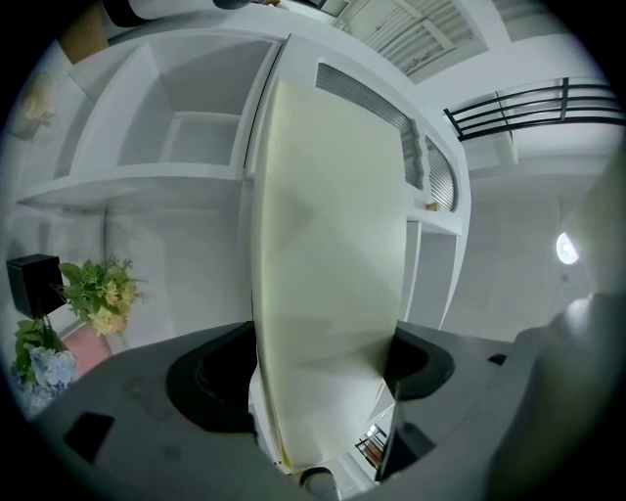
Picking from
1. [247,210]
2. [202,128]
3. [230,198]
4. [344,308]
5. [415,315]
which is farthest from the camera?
[415,315]

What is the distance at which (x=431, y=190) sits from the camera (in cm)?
25.9

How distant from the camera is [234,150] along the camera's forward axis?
12.3cm

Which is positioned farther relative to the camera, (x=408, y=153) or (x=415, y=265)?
(x=415, y=265)

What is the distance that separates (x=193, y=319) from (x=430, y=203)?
2.031 ft

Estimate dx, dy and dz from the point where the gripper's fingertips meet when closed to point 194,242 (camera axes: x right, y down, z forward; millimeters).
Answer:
(-284, -70, 177)

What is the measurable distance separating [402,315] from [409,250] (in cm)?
14.5

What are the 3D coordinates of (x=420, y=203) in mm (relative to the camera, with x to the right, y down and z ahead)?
(199, -87, 235)

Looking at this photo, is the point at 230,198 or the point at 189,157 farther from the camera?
the point at 189,157

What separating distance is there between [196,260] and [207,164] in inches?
10.72

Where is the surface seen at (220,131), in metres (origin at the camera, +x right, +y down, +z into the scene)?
(-0.233, -0.295, 0.274)

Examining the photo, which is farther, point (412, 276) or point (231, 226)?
point (231, 226)

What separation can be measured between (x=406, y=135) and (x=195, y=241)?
0.506 meters

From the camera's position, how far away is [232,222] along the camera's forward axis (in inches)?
12.58

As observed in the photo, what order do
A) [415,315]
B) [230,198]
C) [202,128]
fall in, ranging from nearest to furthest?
[230,198] < [202,128] < [415,315]

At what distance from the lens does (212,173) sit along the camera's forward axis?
0.380ft

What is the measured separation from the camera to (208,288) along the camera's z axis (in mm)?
309

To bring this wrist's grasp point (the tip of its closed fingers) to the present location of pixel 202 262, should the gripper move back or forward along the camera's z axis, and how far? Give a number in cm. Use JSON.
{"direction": "forward", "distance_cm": 19.0}

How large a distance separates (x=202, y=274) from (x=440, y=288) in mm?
743

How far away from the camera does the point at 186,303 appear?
0.286 m

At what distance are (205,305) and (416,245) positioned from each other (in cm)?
50.4

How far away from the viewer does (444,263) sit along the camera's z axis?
0.427 m

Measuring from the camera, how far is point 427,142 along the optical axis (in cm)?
25.7

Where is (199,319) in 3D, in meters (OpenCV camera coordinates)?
(-0.293, 0.180, 0.301)

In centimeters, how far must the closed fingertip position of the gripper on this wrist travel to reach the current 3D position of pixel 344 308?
4.6

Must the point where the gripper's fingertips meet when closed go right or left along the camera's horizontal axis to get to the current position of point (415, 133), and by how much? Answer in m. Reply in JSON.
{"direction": "right", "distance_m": 0.210}

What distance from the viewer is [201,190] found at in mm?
149
